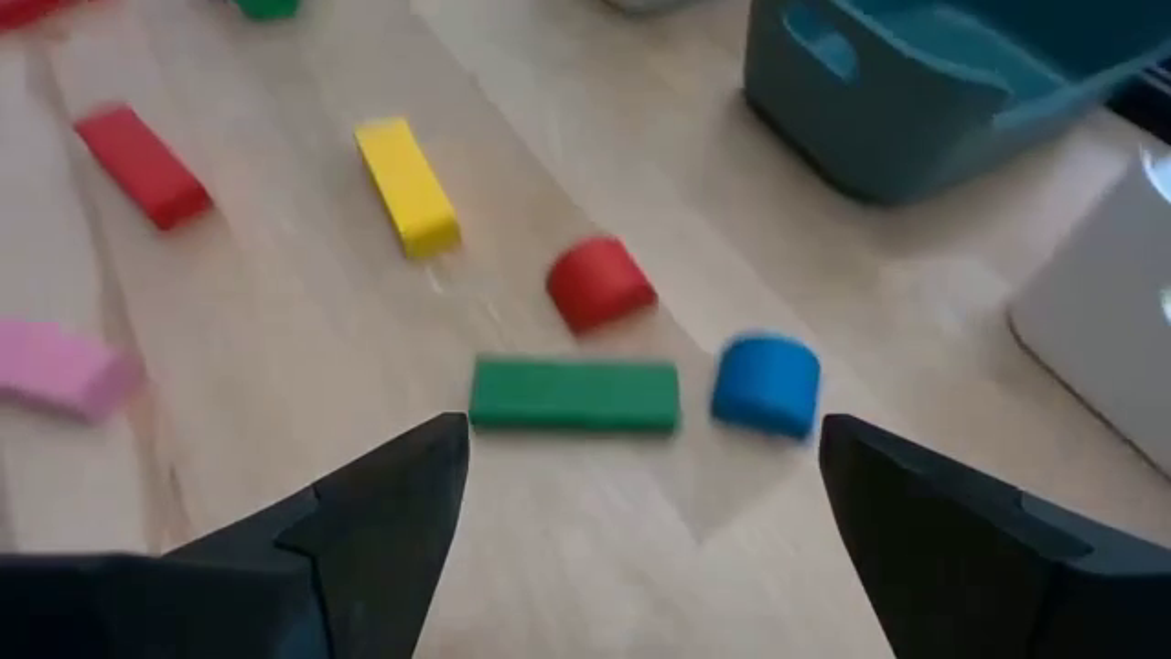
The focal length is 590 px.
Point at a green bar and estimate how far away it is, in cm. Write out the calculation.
Location: (538, 394)
Endpoints: (473, 392), (678, 397)
Span in the image = √((678 - 473)² + (397 - 392)²) = 205 px
True span ≈ 7.2 cm
Distance from the camera = focal length × true span / span in the image = 590 × 7.2 / 205 = 20.7 cm
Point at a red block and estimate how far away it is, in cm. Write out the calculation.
Location: (152, 176)
Endpoints: (120, 186), (164, 145)
Span in the image = √((164 - 120)² + (186 - 145)²) = 60 px
True span ≈ 2.6 cm
Distance from the camera = focal length × true span / span in the image = 590 × 2.6 / 60 = 25.6 cm
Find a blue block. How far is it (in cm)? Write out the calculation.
Location: (771, 368)
Endpoints: (717, 375), (817, 390)
Span in the image = √((817 - 717)² + (390 - 375)²) = 101 px
True span ≈ 3.5 cm
Distance from the camera = focal length × true span / span in the image = 590 × 3.5 / 101 = 20.4 cm
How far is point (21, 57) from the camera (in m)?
0.313
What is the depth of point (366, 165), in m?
0.267
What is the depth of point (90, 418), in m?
0.205
